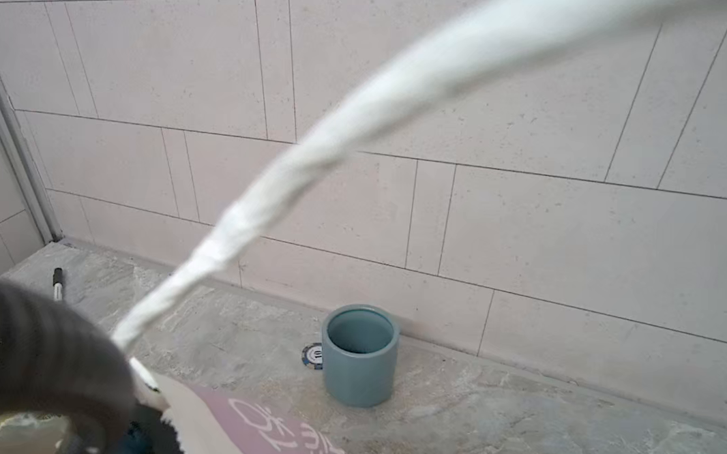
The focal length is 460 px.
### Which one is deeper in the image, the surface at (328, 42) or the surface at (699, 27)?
The surface at (328, 42).

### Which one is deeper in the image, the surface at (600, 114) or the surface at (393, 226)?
The surface at (393, 226).

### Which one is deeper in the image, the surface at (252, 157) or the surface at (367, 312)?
The surface at (252, 157).

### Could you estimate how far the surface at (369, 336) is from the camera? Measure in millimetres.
481 millimetres.

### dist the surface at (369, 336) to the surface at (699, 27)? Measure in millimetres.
331 millimetres.

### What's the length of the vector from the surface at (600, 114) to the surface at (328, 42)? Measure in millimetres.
243 millimetres.

